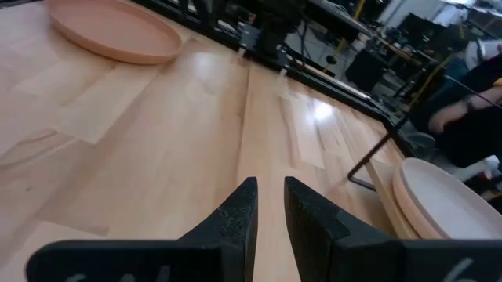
The orange plate at column 108, row 26 is positioned to the gripper's left.
The fingertips would draw even with the orange plate at column 108, row 26 after a forward move of 34.5 cm.
